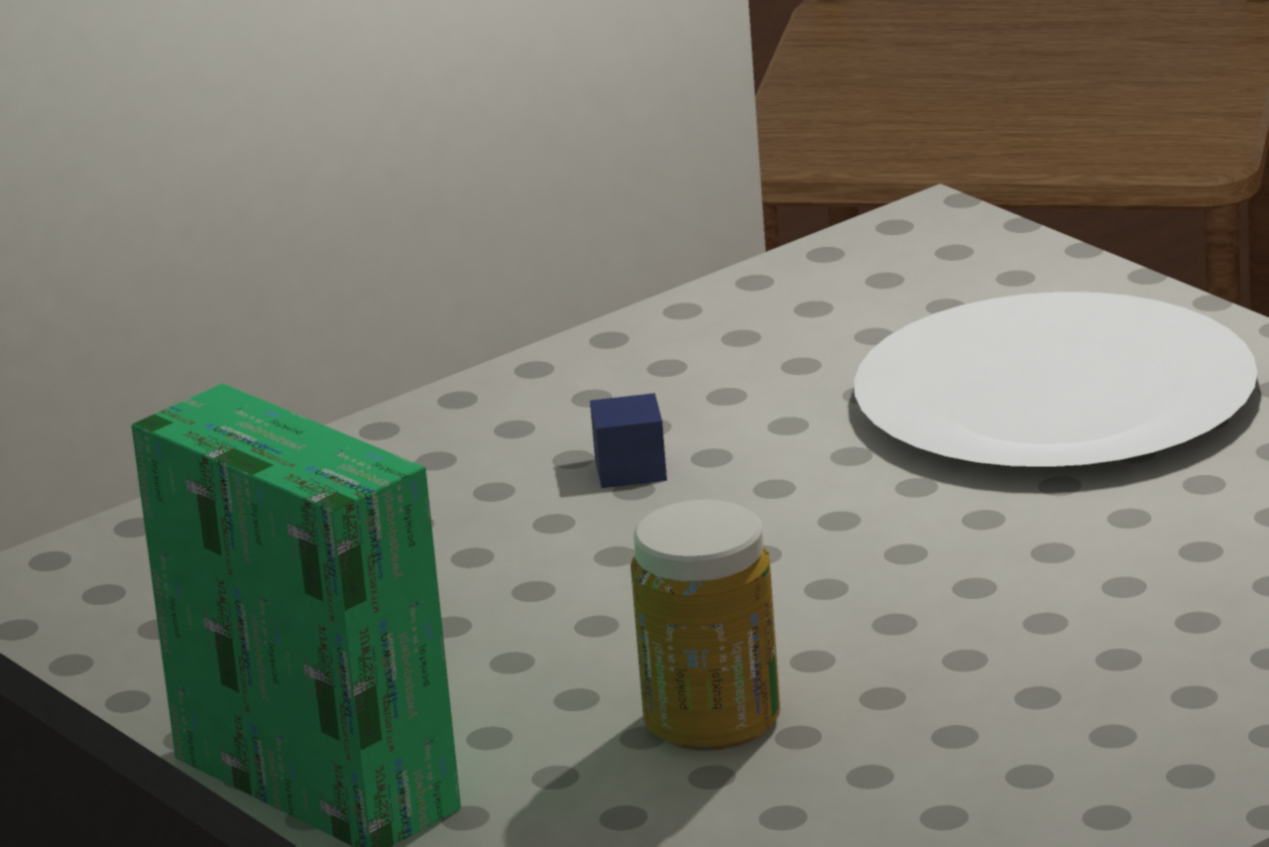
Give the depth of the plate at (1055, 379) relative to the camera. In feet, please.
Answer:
9.5 ft
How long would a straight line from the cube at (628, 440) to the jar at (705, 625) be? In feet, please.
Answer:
1.1 ft
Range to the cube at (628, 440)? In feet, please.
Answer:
9.3 ft
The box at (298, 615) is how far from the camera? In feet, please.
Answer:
8.0 ft
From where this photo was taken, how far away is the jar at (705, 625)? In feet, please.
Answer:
8.2 ft
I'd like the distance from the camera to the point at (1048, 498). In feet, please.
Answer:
9.1 ft
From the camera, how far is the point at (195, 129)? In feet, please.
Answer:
10.1 ft
